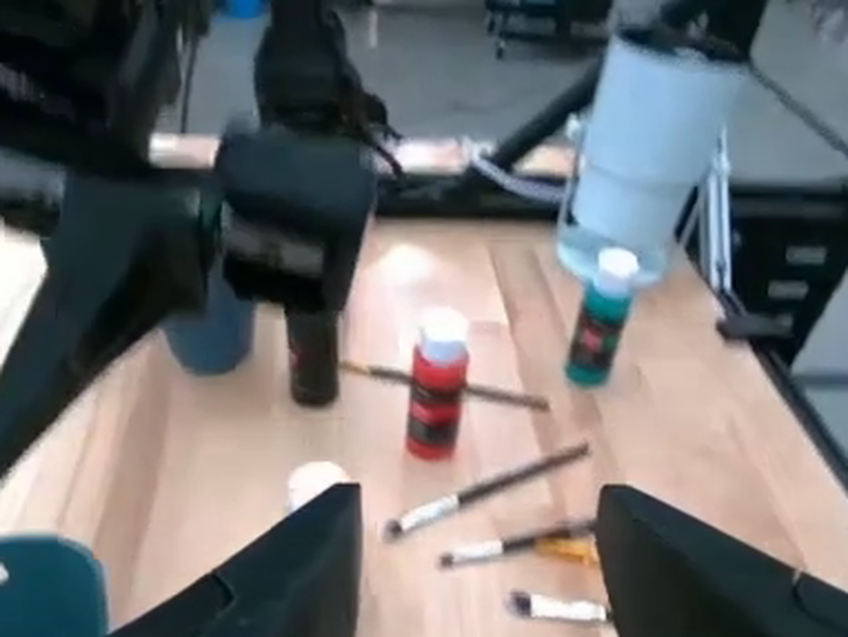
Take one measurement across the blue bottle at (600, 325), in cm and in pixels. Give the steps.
Real size ~ 10.4 cm
Edges: (582, 385), (623, 249)
Apparent size = sqrt((623 - 582)**2 + (385 - 249)**2) = 142 px
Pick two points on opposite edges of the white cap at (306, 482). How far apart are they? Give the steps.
Real size ~ 2.6 cm
Edges: (286, 494), (336, 466)
Apparent size = sqrt((336 - 286)**2 + (494 - 466)**2) = 57 px
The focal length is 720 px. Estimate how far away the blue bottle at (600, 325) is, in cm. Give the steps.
Distance = focal length * real size / apparent size = 720 * 10.4 / 142 = 52.7 cm
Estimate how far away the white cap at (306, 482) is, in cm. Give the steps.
Distance = focal length * real size / apparent size = 720 * 2.6 / 57 = 32.8 cm
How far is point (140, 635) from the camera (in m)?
0.063
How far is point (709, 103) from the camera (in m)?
0.524
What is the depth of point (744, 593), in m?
0.069
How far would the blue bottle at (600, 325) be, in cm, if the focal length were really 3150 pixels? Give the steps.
Distance = focal length * real size / apparent size = 3150 * 10.4 / 142 = 230.7 cm
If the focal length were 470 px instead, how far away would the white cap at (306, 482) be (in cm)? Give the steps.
Distance = focal length * real size / apparent size = 470 * 2.6 / 57 = 21.4 cm
